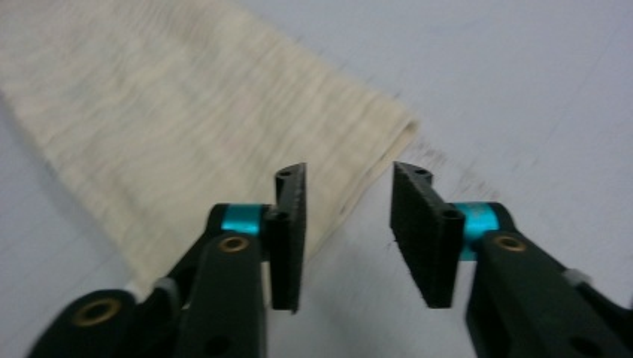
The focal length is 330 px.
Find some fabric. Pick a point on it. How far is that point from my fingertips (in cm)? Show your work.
Where the fingertips would meet: at (341, 197), depth ~ 11.2 cm
Fabric: at (170, 100), depth ~ 18.8 cm
Ahead = object depth - fingertip depth = 18.8 - 11.2 = 7.6 cm
Right of the fingertips ~ -9.3 cm
Down from the fingertips ~ -5.2 cm
Distance = sqrt(ahead**2 + right**2 + down**2) = sqrt(7.6**2 + (-9.3)**2 + (-5.2)**2) = 13.1 cm
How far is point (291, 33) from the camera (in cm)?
21.6
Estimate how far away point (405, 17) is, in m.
0.220
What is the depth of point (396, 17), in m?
0.221
